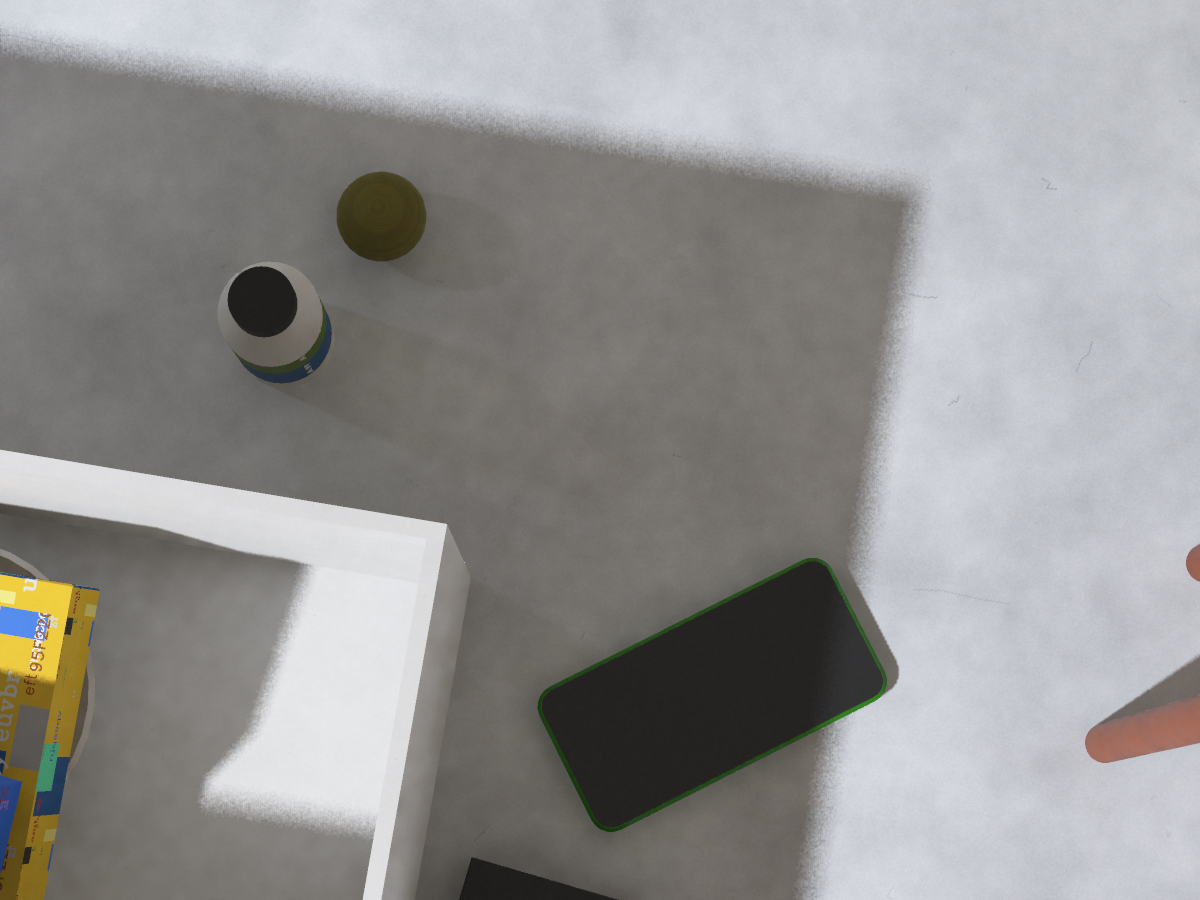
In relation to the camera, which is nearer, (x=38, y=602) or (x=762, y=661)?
(x=38, y=602)

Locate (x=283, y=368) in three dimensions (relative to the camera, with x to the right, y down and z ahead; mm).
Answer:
(-146, -38, 1388)

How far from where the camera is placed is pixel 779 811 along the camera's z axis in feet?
4.636

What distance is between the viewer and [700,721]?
1.411m

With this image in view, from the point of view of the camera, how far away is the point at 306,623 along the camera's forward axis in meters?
1.422

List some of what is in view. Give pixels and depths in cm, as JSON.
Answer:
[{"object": "phone", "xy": [711, 694], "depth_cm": 141.2}, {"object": "ball", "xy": [381, 216], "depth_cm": 141.0}]

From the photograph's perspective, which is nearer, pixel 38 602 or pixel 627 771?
pixel 38 602

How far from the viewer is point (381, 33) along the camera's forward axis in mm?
1465

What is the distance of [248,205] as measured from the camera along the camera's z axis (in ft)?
4.769

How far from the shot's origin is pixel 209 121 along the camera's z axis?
145.9 cm

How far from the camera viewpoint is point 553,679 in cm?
142.2

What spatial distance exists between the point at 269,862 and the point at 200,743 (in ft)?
0.212

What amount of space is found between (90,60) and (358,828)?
39.5 cm

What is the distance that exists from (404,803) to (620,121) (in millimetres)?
390

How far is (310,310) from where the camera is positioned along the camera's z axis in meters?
1.366

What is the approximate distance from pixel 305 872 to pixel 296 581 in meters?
0.137

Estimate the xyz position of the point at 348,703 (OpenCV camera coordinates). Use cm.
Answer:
(-11.8, 11.9, 141.7)
